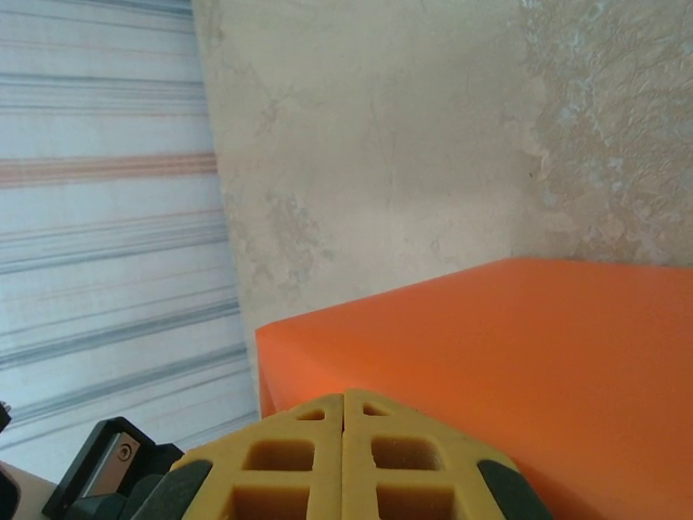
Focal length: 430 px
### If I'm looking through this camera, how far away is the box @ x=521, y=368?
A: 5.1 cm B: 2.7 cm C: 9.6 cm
C

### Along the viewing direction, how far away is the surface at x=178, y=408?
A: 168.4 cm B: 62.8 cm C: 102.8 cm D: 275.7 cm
B

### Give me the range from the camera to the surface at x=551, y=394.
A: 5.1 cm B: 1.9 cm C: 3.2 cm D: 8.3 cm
D

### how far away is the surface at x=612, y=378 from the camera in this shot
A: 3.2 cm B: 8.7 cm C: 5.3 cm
B

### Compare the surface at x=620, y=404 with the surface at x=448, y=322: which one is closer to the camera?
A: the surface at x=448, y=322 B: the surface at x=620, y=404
B

